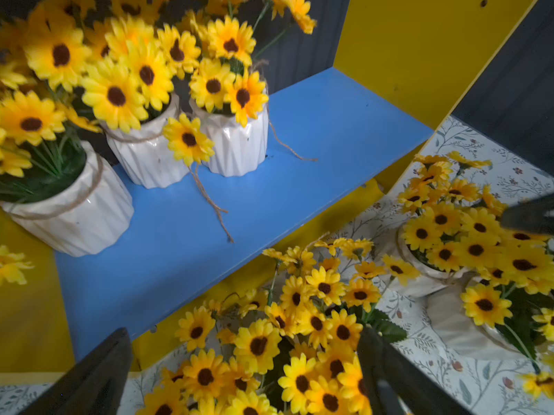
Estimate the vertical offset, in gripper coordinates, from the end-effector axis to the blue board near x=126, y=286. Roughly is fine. down 3 in
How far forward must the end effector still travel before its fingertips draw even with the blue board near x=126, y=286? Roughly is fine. 4 in
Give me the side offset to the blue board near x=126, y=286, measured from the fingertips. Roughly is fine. left 4 in
